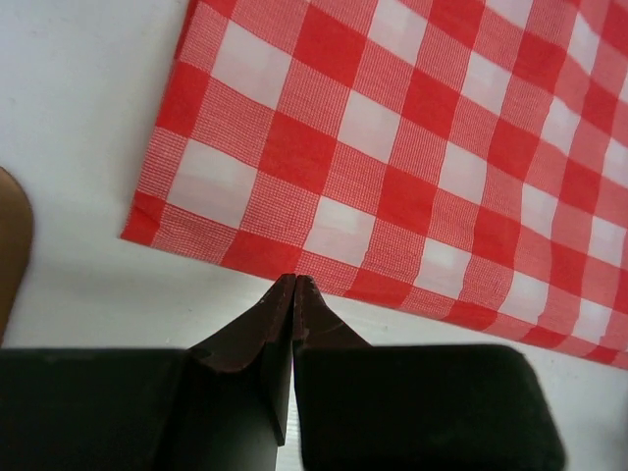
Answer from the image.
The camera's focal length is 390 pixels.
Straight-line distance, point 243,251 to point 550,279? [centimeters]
18.9
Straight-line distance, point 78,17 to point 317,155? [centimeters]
11.7
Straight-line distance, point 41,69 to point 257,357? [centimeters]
16.3
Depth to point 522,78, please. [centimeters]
23.3
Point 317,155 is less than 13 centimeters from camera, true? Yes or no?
no
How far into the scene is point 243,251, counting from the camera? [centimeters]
18.6
